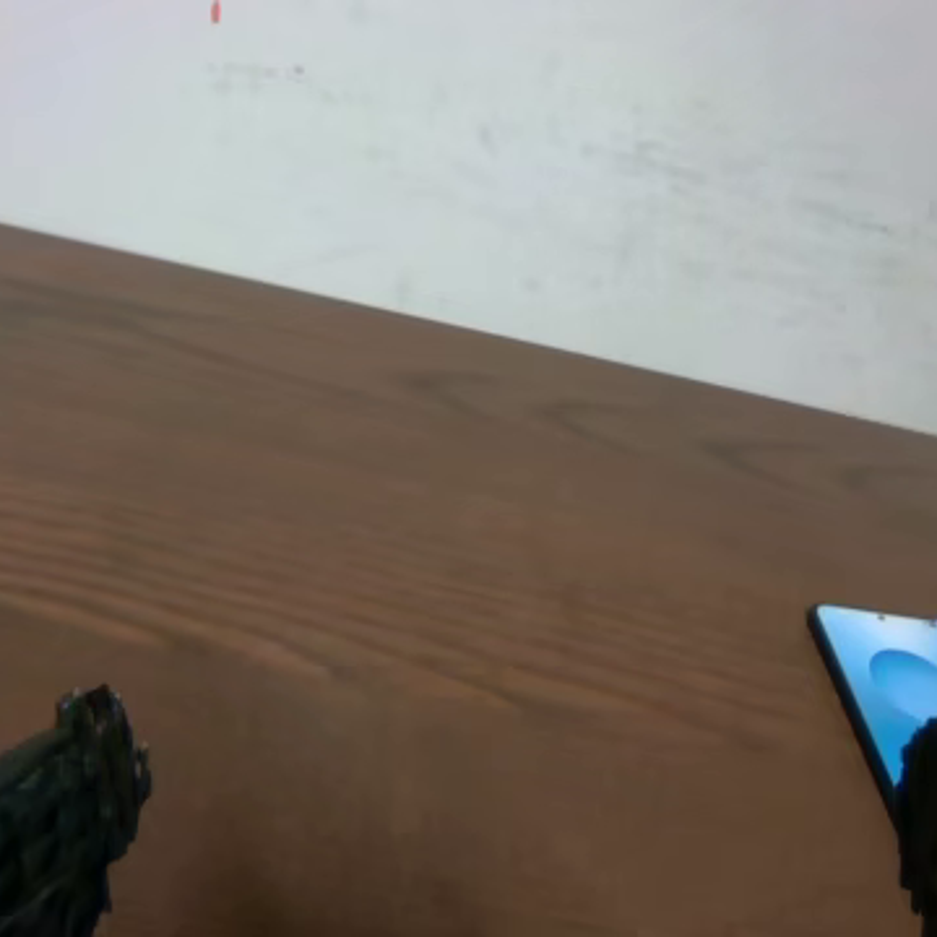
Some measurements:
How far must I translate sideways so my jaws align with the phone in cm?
right 17.6

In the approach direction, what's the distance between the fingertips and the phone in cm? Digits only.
23.2

